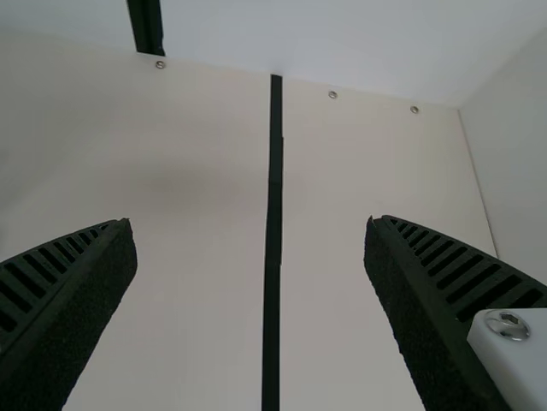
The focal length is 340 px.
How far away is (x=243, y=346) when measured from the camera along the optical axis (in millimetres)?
341

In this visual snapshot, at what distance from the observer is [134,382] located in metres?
0.31

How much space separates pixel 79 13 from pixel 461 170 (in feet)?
1.89

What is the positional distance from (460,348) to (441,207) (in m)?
0.46

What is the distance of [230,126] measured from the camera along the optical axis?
0.45 meters

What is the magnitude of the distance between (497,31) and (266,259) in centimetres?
42.5

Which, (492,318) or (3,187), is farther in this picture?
(3,187)

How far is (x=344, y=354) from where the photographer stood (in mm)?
359

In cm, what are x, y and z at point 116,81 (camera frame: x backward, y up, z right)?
(-44.6, 16.5, -21.1)

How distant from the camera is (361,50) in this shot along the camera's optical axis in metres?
0.47

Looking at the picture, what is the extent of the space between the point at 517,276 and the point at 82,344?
104 millimetres

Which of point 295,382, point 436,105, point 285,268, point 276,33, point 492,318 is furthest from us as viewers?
point 436,105

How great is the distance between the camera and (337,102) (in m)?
0.51

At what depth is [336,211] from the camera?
0.43 metres

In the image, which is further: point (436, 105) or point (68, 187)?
point (436, 105)

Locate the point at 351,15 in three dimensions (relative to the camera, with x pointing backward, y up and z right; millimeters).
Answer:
(-424, 241, 99)

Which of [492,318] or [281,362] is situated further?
[281,362]

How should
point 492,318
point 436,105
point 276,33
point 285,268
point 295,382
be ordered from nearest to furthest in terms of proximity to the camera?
point 492,318, point 295,382, point 285,268, point 276,33, point 436,105

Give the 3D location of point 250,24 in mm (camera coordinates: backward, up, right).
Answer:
(-437, 236, -30)

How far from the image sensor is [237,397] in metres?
0.32

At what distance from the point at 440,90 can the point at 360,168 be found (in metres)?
0.21

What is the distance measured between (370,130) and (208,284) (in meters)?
0.33

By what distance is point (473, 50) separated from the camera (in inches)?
18.37
